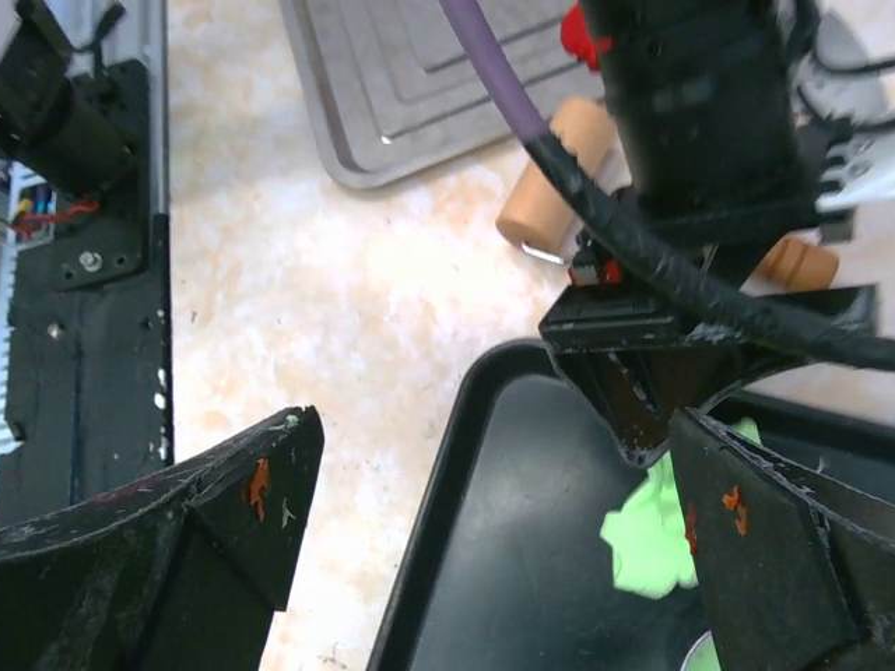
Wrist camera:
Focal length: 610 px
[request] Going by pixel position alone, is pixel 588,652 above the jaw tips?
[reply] no
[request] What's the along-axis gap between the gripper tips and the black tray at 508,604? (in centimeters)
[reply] 1.9
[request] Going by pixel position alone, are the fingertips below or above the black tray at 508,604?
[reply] above
